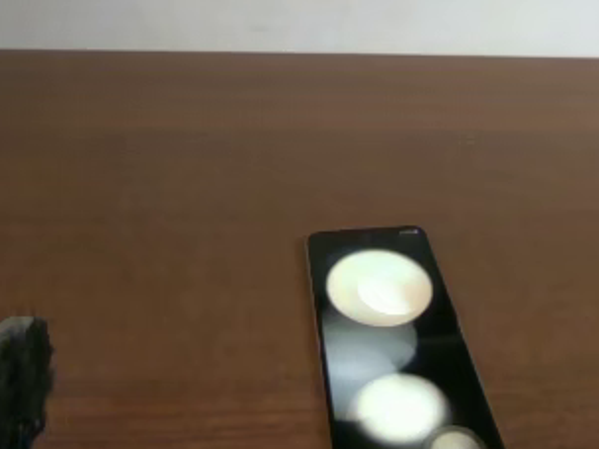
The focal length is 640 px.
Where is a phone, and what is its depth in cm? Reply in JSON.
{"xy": [418, 440], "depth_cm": 26.2}
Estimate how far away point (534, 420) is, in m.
0.28
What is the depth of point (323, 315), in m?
0.32
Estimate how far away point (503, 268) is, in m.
0.36
